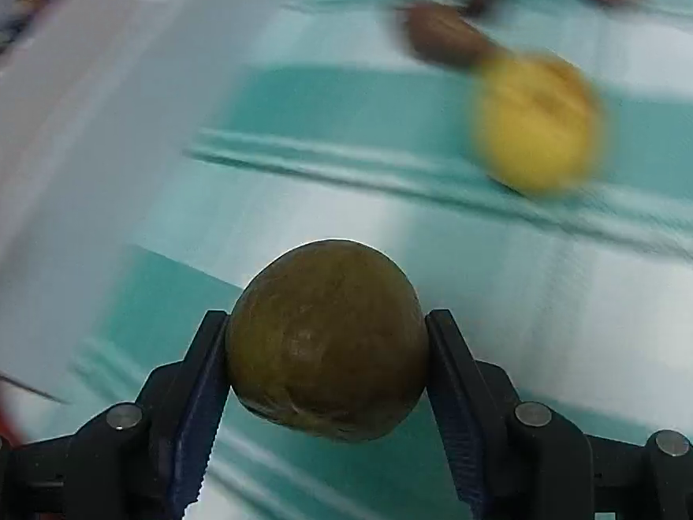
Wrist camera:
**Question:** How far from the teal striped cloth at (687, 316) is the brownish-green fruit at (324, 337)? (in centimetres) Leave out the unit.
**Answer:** 16.8

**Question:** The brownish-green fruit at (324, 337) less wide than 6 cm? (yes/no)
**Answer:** Yes.

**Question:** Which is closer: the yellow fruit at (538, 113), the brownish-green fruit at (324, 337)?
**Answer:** brownish-green fruit

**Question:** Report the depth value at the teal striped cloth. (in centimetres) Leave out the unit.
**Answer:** 15.7

